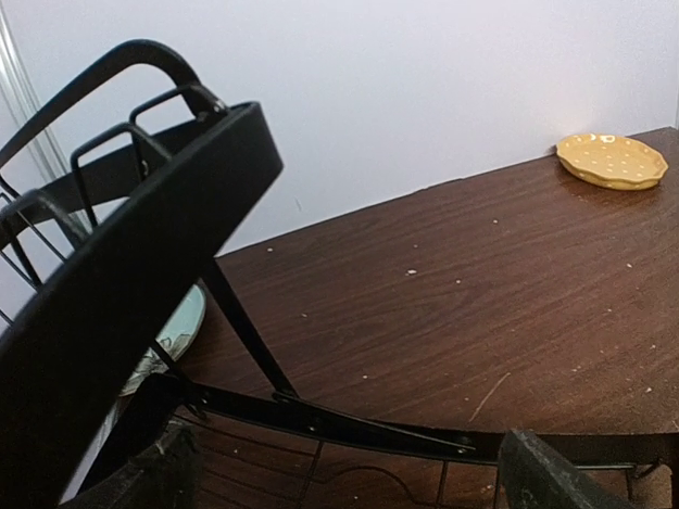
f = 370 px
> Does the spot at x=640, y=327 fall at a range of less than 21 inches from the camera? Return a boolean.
True
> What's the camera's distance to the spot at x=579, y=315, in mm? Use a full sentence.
The estimated depth of the spot at x=579, y=315 from the camera is 285 millimeters.
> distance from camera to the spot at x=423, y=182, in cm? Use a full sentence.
The range from the camera to the spot at x=423, y=182 is 55 centimeters.
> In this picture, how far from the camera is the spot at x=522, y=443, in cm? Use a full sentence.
From the lens, the spot at x=522, y=443 is about 8 centimeters away.
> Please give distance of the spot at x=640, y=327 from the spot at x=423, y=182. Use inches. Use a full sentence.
The distance separating the spot at x=640, y=327 and the spot at x=423, y=182 is roughly 15 inches.
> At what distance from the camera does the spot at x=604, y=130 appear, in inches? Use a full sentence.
The estimated depth of the spot at x=604, y=130 from the camera is 22 inches.
